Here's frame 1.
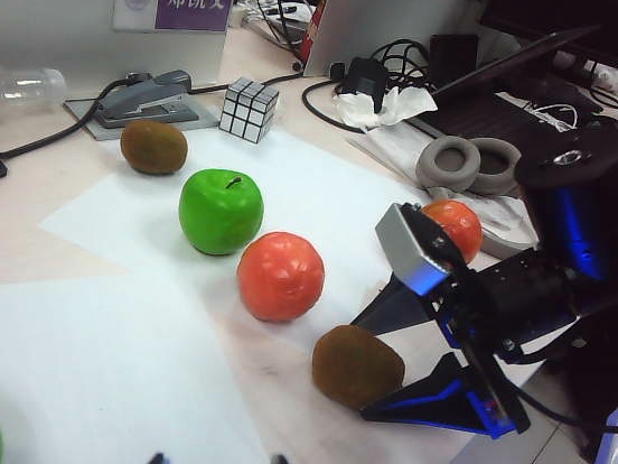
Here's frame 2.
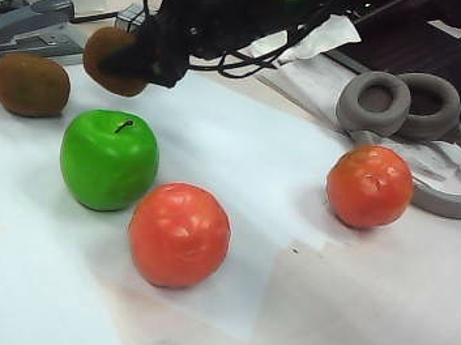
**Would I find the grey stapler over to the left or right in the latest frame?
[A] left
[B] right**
A

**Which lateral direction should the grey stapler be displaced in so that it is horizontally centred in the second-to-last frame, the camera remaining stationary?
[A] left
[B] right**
B

